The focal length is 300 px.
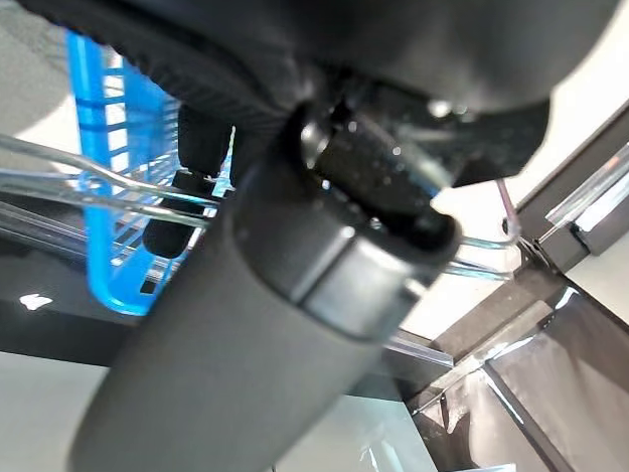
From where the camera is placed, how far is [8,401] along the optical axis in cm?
52.9

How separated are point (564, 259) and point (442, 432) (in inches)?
38.85

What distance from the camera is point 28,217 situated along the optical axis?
1.680 ft

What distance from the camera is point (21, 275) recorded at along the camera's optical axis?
20.68 inches

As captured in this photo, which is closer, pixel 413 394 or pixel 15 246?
pixel 15 246

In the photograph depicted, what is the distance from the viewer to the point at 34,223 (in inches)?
20.22

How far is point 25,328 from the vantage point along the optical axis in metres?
0.583

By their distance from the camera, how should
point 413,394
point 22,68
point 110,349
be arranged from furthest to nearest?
point 413,394 > point 110,349 > point 22,68

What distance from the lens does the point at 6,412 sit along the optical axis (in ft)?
1.684

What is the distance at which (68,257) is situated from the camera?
53.2cm

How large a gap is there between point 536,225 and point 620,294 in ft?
1.249

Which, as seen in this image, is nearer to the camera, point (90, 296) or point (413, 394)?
point (90, 296)

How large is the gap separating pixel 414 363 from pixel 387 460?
0.359 meters

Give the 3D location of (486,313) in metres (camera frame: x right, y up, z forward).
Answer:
(0.763, -0.345, 1.327)

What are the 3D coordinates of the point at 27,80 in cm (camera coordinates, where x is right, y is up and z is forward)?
(-44.8, 24.4, 48.3)

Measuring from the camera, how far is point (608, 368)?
3.631 ft

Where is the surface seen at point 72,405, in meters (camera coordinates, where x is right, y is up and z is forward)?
(-0.483, -0.339, 0.595)

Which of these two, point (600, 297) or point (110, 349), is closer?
point (110, 349)

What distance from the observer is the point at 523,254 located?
48.57 inches

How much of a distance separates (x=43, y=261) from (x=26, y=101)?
26.2cm

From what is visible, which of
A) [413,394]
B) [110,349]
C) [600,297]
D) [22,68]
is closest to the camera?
[22,68]

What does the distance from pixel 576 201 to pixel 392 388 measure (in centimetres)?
96.0

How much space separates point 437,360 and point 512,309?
385 millimetres
